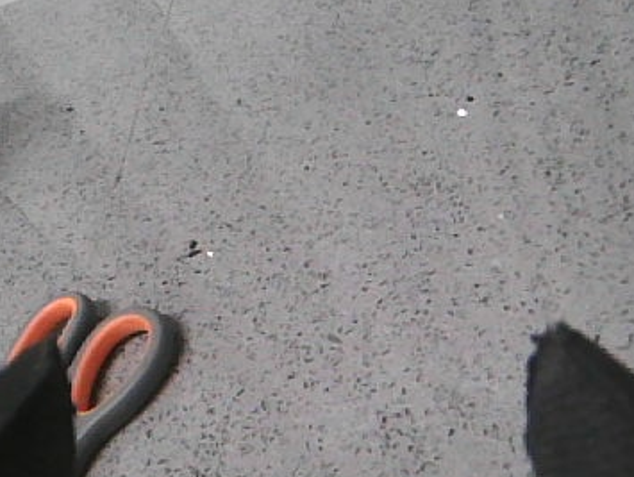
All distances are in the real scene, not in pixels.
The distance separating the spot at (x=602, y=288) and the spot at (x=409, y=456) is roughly 8.0 cm.
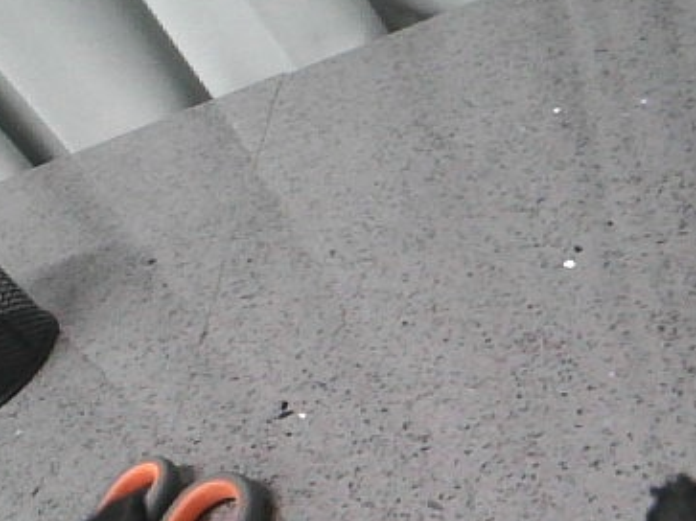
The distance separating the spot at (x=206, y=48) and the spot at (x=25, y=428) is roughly 28.2 cm.
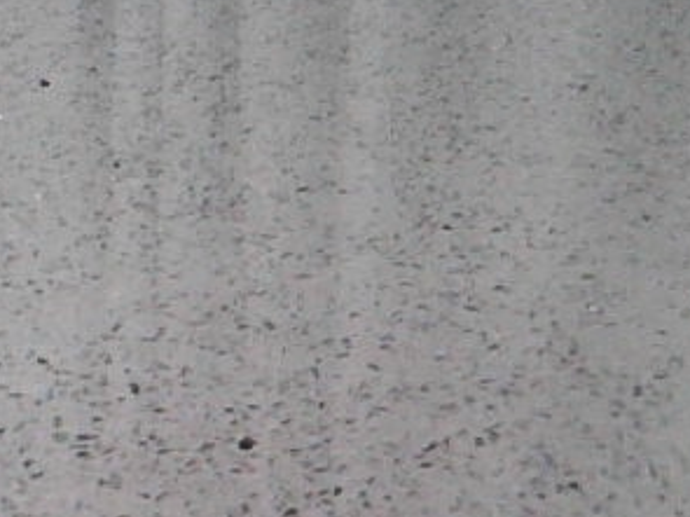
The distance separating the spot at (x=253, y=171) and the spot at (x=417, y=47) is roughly 9.6 cm.
